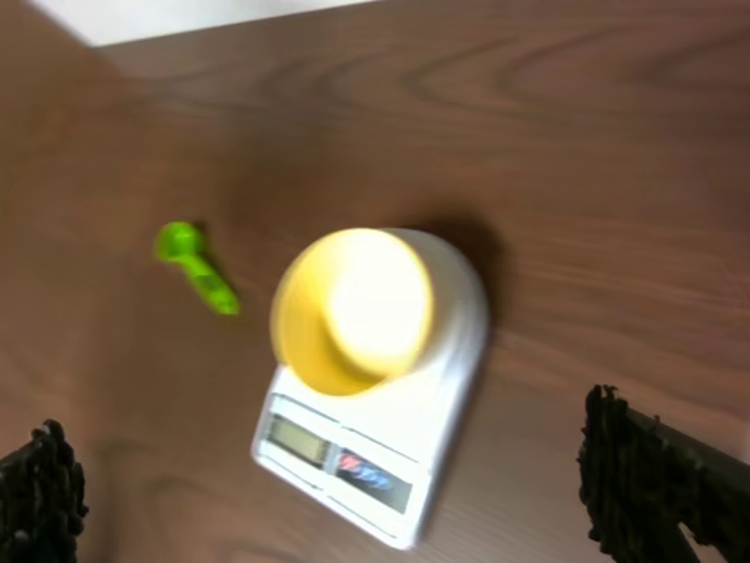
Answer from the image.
**What lateral offset do the fingertips have to make up to be aligned with the bowl at [352, 313]? No need to be exact.**
28 millimetres to the right

**Sideways move to line up with the scale at [355, 448], please. No need to be exact.**
30 millimetres to the right

**remaining TCP advance to the bowl at [352, 313]? No need to be exact.**
272 millimetres

**Tell me how far into the scene the scale at [355, 448] sits, measured from the camera. No need to be exact.**
380 millimetres

